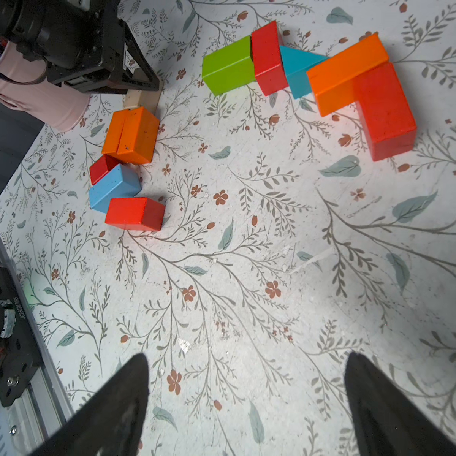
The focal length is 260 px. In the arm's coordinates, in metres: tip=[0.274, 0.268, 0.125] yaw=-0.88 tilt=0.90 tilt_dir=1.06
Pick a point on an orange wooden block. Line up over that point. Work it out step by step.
Orange wooden block: at (331, 76)
Where the gripper would land: (314, 347)
Offset right in the image ≈ 0.037 m
Offset up in the image ≈ 0.197 m
Image right, in the arm's axes = (cos(yaw), sin(yaw)) = (cos(-0.88), sin(-0.88)) = (0.637, -0.771)
Image up, in the arm's axes = (-sin(yaw), cos(yaw)) = (0.771, 0.637)
Move = offset right × image right + offset up × image up = 0.037 × (0.637, -0.771) + 0.197 × (0.771, 0.637) = (0.175, 0.097) m
Target = tip + move = (0.274, 0.268) + (0.175, 0.097) = (0.449, 0.365) m
Distance to move = √(0.175² + 0.097²) = 0.200 m
Lined up already (within 0.02 m)? 0.200 ≥ 0.02, so no
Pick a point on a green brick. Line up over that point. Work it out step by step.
Green brick: at (228, 67)
Where the gripper would land: (314, 347)
Offset right in the image ≈ -0.063 m
Offset up in the image ≈ 0.256 m
Image right, in the arm's axes = (cos(yaw), sin(yaw)) = (cos(-0.88), sin(-0.88)) = (0.637, -0.771)
Image up, in the arm's axes = (-sin(yaw), cos(yaw)) = (0.771, 0.637)
Move = offset right × image right + offset up × image up = -0.063 × (0.637, -0.771) + 0.256 × (0.771, 0.637) = (0.157, 0.212) m
Target = tip + move = (0.274, 0.268) + (0.157, 0.212) = (0.431, 0.480) m
Distance to move = √(0.157² + 0.212²) = 0.264 m
Lined up already (within 0.02 m)? 0.264 ≥ 0.02, so no
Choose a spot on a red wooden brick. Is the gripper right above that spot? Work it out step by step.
Red wooden brick: at (131, 212)
Where the gripper would land: (314, 347)
Offset right in the image ≈ -0.180 m
Offset up in the image ≈ 0.120 m
Image right, in the arm's axes = (cos(yaw), sin(yaw)) = (cos(-0.88), sin(-0.88)) = (0.637, -0.771)
Image up, in the arm's axes = (-sin(yaw), cos(yaw)) = (0.771, 0.637)
Move = offset right × image right + offset up × image up = -0.180 × (0.637, -0.771) + 0.120 × (0.771, 0.637) = (-0.022, 0.215) m
Target = tip + move = (0.274, 0.268) + (-0.022, 0.215) = (0.252, 0.483) m
Distance to move = √((-0.022)² + 0.215²) = 0.216 m
Lined up (within 0.02 m)? 0.216 ≥ 0.02, so no
